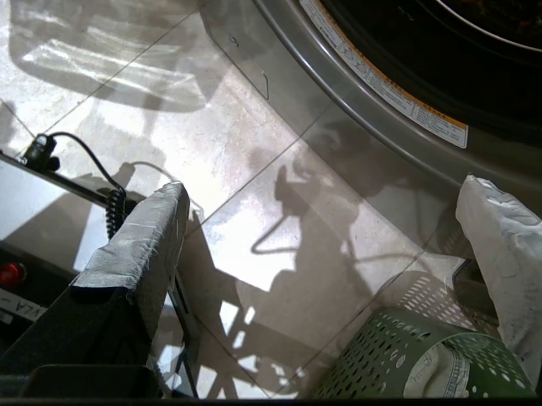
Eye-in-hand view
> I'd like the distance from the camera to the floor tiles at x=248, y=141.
About 67.8 centimetres
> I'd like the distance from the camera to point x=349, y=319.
About 65.8 centimetres
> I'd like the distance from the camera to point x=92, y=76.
About 70.8 centimetres
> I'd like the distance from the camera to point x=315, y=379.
About 65.3 centimetres
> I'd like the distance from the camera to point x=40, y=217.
About 45.9 centimetres
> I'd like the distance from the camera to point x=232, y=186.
About 67.4 centimetres
